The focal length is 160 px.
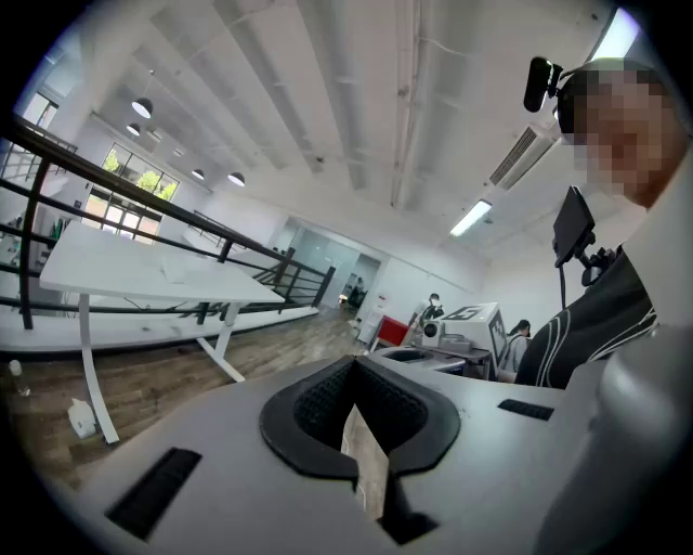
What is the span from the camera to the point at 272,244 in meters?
5.119

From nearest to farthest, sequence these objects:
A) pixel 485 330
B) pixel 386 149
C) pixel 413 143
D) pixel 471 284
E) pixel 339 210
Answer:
pixel 485 330
pixel 413 143
pixel 386 149
pixel 471 284
pixel 339 210

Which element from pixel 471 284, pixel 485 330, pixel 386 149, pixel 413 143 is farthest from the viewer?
pixel 471 284

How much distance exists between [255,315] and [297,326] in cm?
88.5

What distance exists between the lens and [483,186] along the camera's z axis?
7.388 feet

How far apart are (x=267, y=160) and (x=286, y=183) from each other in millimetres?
1084

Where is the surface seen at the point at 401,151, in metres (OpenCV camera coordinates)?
(0.905, -2.199, 2.392)

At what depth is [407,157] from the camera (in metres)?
2.407

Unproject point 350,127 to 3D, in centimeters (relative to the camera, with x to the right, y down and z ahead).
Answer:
(1.6, -300.5, 262.4)

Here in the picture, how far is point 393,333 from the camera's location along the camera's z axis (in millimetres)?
3152

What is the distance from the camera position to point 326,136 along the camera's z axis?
3132mm

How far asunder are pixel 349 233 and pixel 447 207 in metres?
2.572

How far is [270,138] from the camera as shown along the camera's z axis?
3638mm

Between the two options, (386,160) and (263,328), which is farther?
(386,160)

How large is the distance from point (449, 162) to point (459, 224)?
1.165 meters

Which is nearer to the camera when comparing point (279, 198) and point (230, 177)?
point (230, 177)

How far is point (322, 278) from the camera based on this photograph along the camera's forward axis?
4.579 m

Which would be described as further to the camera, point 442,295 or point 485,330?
point 442,295

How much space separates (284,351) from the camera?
6.135 feet

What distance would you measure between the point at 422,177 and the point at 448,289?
2716mm

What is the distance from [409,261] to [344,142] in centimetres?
317.6

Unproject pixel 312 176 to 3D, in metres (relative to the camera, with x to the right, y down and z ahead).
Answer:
(-1.229, -3.334, 4.873)

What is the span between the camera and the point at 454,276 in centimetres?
375.7
